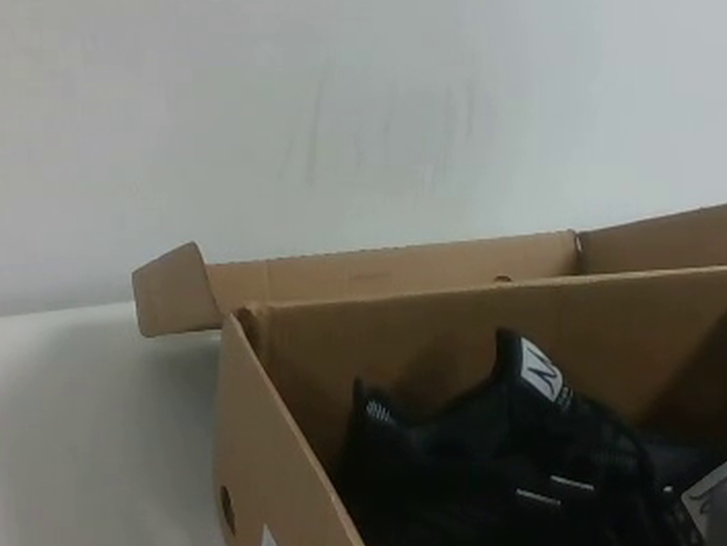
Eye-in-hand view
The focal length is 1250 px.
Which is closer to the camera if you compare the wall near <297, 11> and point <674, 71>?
the wall near <297, 11>
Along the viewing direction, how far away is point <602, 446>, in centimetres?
approx. 61.3 cm
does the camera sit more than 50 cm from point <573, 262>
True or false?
true
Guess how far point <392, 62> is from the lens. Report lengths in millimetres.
approx. 825 mm
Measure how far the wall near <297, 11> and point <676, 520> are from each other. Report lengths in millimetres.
approx. 376 mm
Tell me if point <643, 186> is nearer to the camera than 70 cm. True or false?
false
